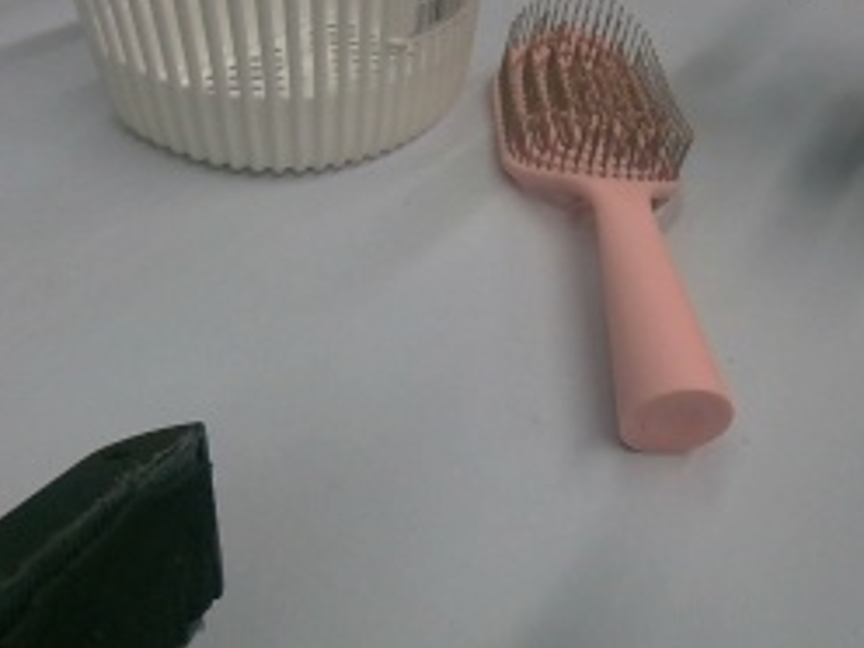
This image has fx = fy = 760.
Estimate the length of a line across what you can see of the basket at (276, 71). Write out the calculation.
True size ≈ 13.0 cm
Opposite edges: (102, 78), (465, 78)
Apparent size = 465 - 102 = 363 px
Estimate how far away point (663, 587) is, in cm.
19.3
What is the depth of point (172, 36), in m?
0.23
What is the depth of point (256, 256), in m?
0.25
